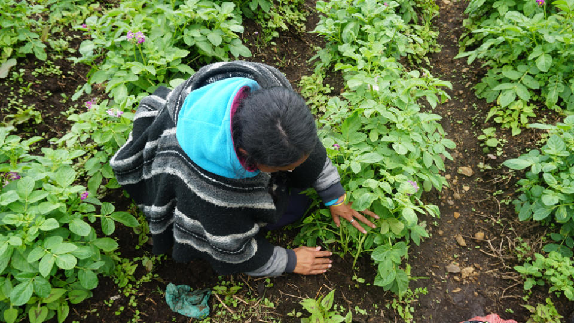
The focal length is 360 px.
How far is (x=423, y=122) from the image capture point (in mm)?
1998

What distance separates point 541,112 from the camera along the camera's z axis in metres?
2.49

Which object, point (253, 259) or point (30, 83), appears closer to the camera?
point (253, 259)

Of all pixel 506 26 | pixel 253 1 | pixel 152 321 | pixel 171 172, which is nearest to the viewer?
pixel 171 172

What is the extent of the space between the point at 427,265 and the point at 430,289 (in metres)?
0.14

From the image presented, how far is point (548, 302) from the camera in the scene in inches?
76.4

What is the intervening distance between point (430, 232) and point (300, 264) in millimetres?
859

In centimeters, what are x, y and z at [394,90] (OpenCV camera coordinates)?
(71, -47, 236)

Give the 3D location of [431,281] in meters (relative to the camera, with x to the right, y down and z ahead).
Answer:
(0.84, 0.69, 2.09)

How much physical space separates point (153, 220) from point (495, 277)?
76.6 inches

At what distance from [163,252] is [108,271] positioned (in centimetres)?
31

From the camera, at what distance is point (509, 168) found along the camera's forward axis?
2381 millimetres

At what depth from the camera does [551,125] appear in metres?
2.22

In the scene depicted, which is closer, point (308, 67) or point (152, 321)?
point (152, 321)

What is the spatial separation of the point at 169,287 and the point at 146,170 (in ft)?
2.42

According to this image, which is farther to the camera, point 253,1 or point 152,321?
point 253,1

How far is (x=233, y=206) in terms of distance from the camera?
1576mm

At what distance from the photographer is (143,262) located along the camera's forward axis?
2150mm

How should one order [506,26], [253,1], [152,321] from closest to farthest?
1. [152,321]
2. [506,26]
3. [253,1]

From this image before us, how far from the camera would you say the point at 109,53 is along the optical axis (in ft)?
7.72

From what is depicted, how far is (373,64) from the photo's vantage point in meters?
2.22

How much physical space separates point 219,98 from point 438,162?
127cm

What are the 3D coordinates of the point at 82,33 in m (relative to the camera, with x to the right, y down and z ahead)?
(-1.77, -1.11, 3.13)
